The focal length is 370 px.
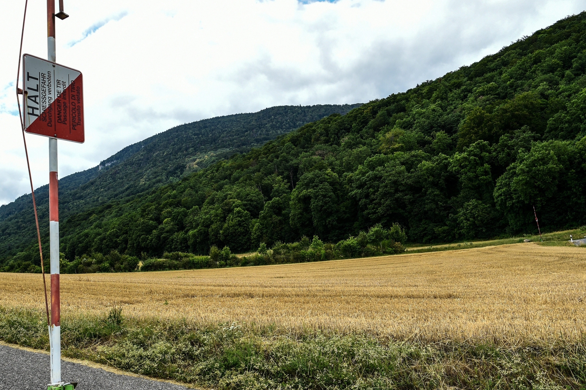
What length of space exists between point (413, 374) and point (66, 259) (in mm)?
73050

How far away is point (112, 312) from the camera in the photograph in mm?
9849

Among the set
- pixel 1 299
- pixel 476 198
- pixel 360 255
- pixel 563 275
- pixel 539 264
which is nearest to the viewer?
pixel 1 299

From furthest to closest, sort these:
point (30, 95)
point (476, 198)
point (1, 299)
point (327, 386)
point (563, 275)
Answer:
point (476, 198)
point (563, 275)
point (1, 299)
point (327, 386)
point (30, 95)

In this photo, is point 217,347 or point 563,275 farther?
point 563,275

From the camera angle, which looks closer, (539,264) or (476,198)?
(539,264)

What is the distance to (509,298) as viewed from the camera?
1378cm

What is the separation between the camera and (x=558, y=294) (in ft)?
43.9

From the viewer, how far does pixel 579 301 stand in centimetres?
1179

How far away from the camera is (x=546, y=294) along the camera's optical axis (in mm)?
13759

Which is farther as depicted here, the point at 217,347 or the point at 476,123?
the point at 476,123

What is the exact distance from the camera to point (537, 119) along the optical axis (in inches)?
2958

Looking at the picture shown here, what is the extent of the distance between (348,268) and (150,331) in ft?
102

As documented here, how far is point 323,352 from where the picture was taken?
657 centimetres

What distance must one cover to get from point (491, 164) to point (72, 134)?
79.7 m

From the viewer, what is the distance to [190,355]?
7.28 meters

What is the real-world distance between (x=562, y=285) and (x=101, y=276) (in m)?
45.7

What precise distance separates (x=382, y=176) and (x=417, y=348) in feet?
243

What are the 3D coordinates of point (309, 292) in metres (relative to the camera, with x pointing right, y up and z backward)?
(0.83, -4.98, -18.71)

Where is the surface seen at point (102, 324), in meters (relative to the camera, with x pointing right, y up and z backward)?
(-4.92, -3.35, -9.13)

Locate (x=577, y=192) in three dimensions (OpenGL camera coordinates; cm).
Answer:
(4326, 24, -5903)

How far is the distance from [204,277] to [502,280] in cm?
2640

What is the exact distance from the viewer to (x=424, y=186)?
75.5m
